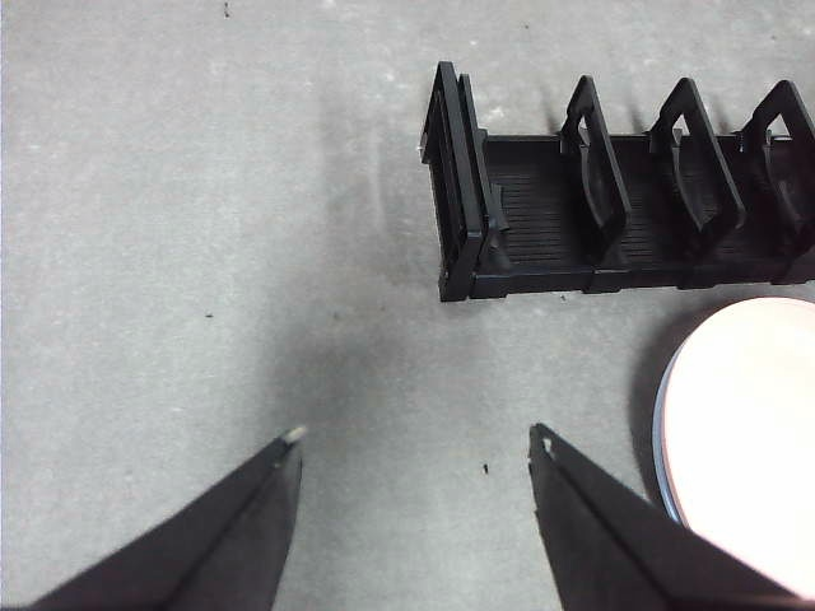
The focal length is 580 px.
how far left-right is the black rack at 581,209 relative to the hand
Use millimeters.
right: 107 millimeters
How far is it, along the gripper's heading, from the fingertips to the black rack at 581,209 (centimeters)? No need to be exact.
around 27 centimeters
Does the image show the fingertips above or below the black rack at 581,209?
below
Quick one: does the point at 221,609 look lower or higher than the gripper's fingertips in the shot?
lower
